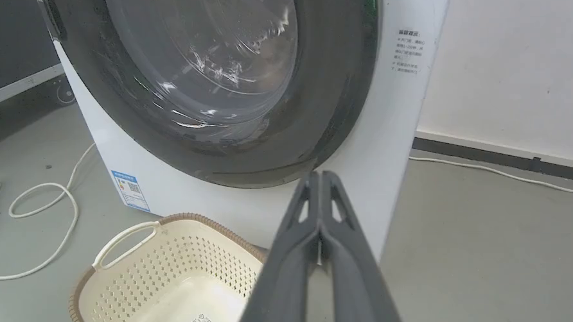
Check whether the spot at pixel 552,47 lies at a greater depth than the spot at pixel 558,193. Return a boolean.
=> false
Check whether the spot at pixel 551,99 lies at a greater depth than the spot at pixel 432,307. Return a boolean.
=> true
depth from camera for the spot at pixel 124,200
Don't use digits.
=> seven hundred eighty millimetres
